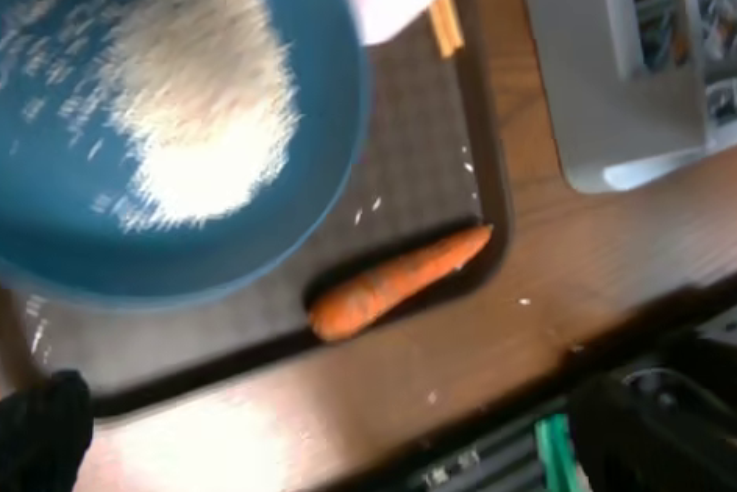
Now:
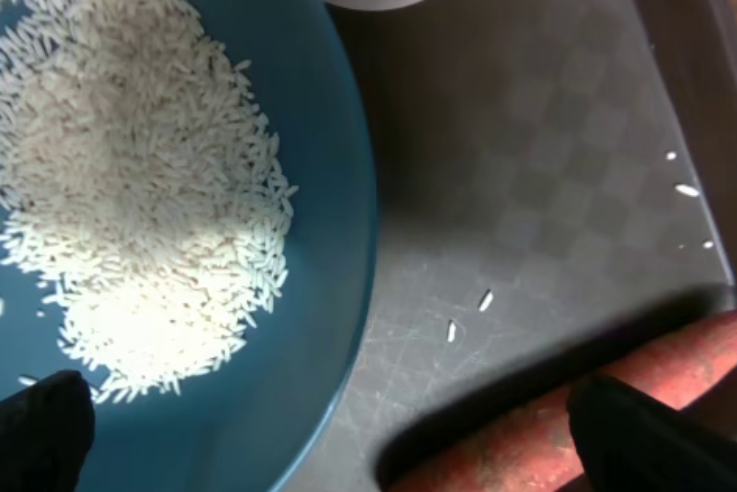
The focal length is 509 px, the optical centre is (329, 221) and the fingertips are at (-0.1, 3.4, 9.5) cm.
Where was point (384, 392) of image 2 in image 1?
[316, 250]
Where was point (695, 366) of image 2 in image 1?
[467, 243]
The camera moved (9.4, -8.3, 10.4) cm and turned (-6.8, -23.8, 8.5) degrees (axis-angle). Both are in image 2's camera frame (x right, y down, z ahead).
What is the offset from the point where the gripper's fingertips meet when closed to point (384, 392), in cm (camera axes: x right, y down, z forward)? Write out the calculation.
Match in image 1: (316, 250)
Lens distortion: small
Without the rotation = (316, 250) rotated by (6.8, 23.8, -8.5) degrees = (538, 174)
Disparity in y = 174 − 392 = -218 px
Pixels from centre = 174 − 221 = -47 px
Depth = (focal length × move down − pixels from centre × move ahead) ÷ disparity = (509 × (-8.3) − (-47) × 10.4) ÷ (-218) = (-4224.7 − (-488.8)) ÷ (-218) = -3735.9 ÷ (-218) = 17.1 cm
Right of the camera = (x − centre x) × depth ÷ focal length = (384 − 329) × 17.1 ÷ 509 = 1.8 cm
Down from the camera = (y − centre y) × depth ÷ focal length = (392 − 221) × 17.1 ÷ 509 = 5.7 cm
Offset = (right, down, depth) − fingertips = (1.8, 5.7, 17.1) − (-0.1, 3.4, 9.5) = (1.9, 2.3, 7.6) cm
Is that point where the fingertips would close? no
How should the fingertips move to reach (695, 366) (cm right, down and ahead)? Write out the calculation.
Match in image 1: (467, 243)
Lens distortion: small
Without the rotation = (467, 243) rotated by (6.8, 23.8, -8.5) degrees = (739, 135)
Disparity in y = 135 − 366 = -231 px
Pixels from centre = 135 − 221 = -86 px
Depth = (focal length × move down − pixels from centre × move ahead) ÷ disparity = (509 × (-8.3) − (-86) × 10.4) ÷ (-231) = (-4224.7 − (-894.4)) ÷ (-231) = -3330.3 ÷ (-231) = 14.4 cm
Right of the camera = (x − centre x) × depth ÷ focal length = (695 − 329) × 14.4 ÷ 509 = 10.4 cm
Down from the camera = (y − centre y) × depth ÷ focal length = (366 − 221) × 14.4 ÷ 509 = 4.1 cm
Offset = (right, down, depth) − fingertips = (10.4, 4.1, 14.4) − (-0.1, 3.4, 9.5) = (10.5, 0.7, 4.9) cm
Is that point where the fingertips would close? no
